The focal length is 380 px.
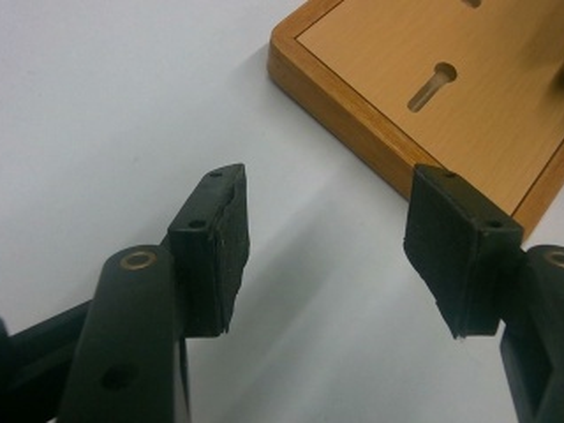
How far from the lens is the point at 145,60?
0.543 feet

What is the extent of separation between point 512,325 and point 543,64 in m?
0.150

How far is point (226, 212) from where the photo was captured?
0.293 ft

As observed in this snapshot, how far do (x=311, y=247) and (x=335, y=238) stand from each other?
0.034ft

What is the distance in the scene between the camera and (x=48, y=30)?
165mm

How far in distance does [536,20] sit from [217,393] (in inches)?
8.44

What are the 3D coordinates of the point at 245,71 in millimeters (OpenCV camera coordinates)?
(-16, -61, 169)

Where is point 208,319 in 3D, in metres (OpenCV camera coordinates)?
(-0.016, 0.023, 0.084)

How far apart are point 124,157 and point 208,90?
0.045 metres

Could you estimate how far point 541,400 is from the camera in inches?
2.29

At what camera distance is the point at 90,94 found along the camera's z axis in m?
0.158

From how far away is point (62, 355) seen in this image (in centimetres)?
6.9

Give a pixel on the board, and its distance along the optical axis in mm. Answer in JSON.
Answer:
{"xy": [497, 97], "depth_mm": 158}

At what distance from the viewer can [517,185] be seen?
0.146 meters

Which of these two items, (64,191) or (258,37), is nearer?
(64,191)

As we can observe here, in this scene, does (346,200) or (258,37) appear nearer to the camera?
(346,200)

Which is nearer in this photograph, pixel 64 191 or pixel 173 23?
pixel 64 191

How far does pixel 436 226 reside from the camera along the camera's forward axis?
3.53 inches
